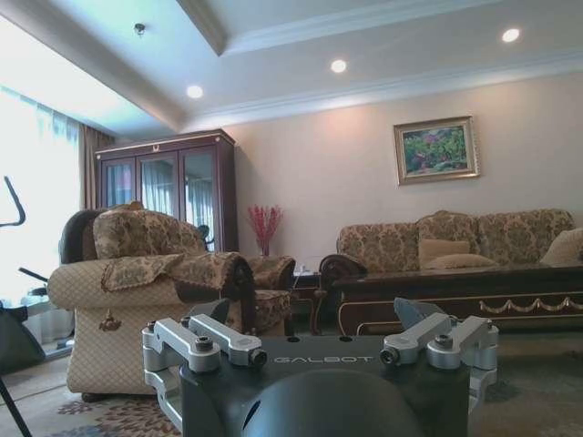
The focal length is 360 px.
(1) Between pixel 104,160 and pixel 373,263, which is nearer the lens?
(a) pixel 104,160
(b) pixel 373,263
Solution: b
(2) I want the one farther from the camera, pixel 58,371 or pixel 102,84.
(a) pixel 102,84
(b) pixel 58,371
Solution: a
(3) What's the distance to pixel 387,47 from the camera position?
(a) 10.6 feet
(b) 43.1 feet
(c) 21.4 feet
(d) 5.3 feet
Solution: a
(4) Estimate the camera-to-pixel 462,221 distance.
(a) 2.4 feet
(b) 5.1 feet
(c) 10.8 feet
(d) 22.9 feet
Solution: c
